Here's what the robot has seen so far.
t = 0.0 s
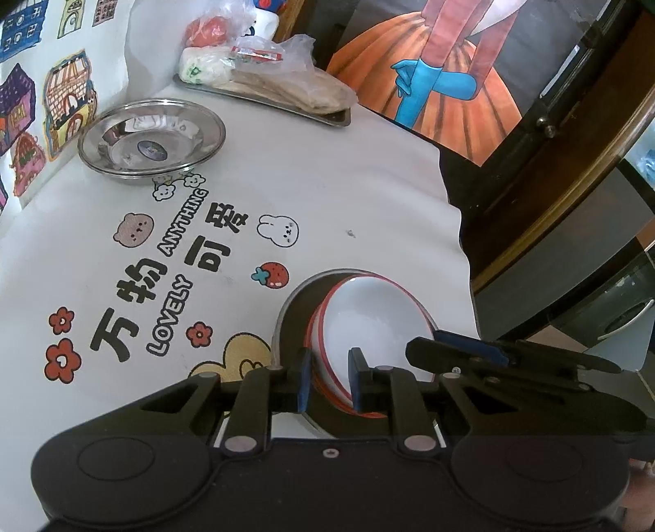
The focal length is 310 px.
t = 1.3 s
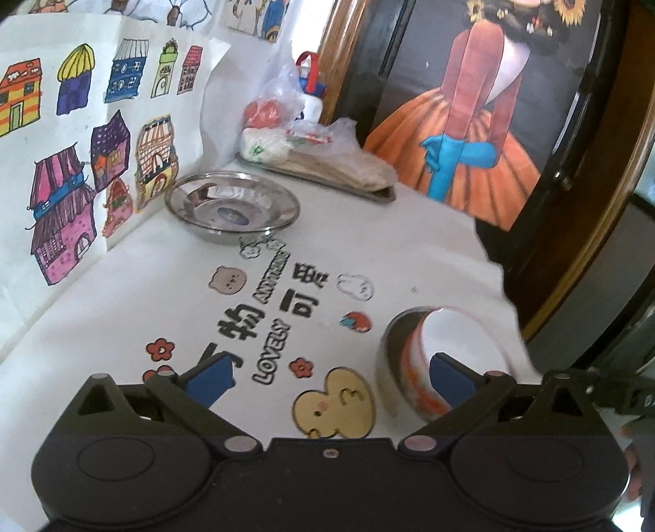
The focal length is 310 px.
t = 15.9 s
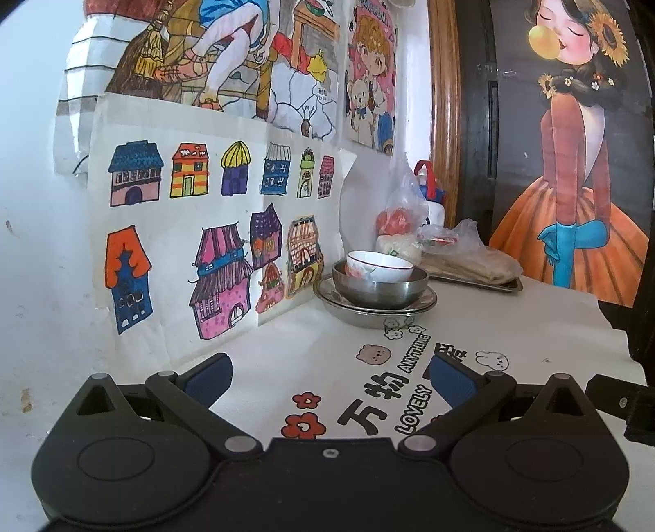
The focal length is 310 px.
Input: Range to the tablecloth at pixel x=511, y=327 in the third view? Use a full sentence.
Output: The tablecloth at pixel x=511, y=327 in the third view is at a depth of 37.3 centimetres.
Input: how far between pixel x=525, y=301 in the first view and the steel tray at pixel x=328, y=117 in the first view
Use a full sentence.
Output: The vector from pixel x=525, y=301 in the first view to the steel tray at pixel x=328, y=117 in the first view has a length of 76.9 centimetres.
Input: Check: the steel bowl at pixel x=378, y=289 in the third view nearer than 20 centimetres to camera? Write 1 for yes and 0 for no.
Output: 0
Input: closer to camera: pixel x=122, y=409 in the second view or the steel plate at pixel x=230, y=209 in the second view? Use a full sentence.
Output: Out of pixel x=122, y=409 in the second view and the steel plate at pixel x=230, y=209 in the second view, closest to the camera is pixel x=122, y=409 in the second view.
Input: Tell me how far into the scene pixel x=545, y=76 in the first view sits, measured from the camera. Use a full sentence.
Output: Looking through the camera, pixel x=545, y=76 in the first view is about 60.2 centimetres away.
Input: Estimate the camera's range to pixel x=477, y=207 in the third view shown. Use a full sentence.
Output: Along the camera's viewing axis, pixel x=477, y=207 in the third view shown is 87.1 centimetres out.
